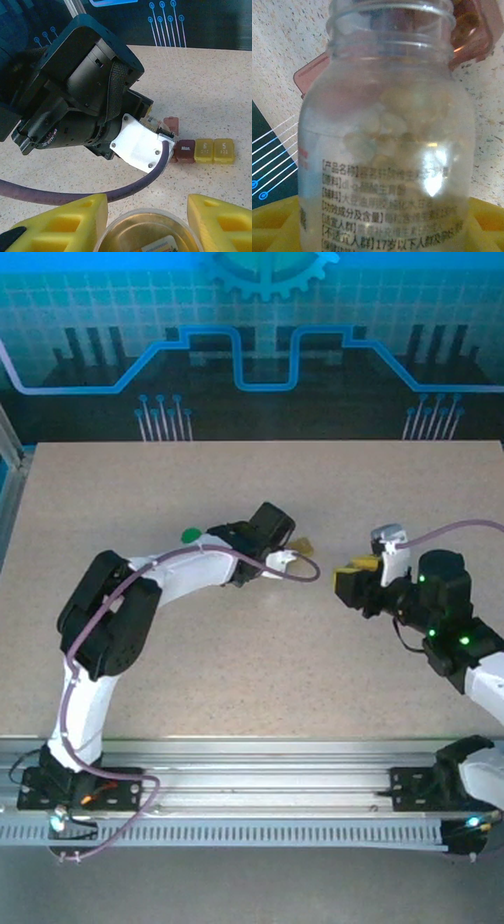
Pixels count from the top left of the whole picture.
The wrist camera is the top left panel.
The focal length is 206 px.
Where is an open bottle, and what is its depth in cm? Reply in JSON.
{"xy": [144, 231], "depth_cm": 7.7}
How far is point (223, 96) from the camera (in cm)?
42.8
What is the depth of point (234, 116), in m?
0.384
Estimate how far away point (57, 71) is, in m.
0.166
